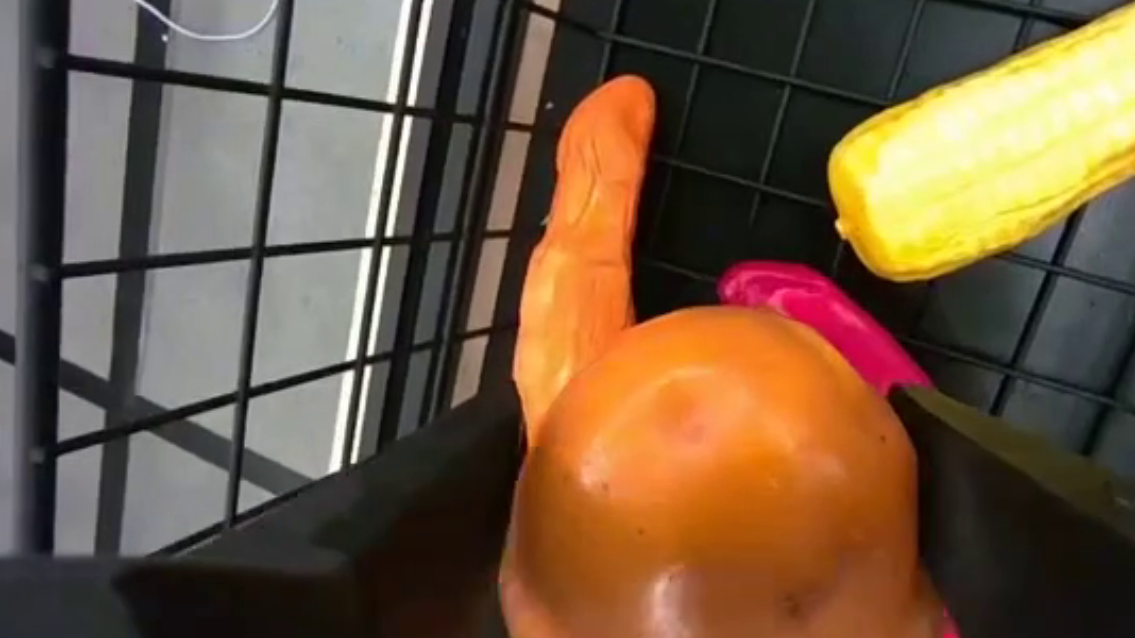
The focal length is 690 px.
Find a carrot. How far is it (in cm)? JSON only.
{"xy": [585, 230], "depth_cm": 16.8}
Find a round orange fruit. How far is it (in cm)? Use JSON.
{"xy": [721, 488], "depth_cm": 7.8}
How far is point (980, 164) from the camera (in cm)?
13.5
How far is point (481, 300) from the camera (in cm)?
20.7
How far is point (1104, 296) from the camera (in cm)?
16.9
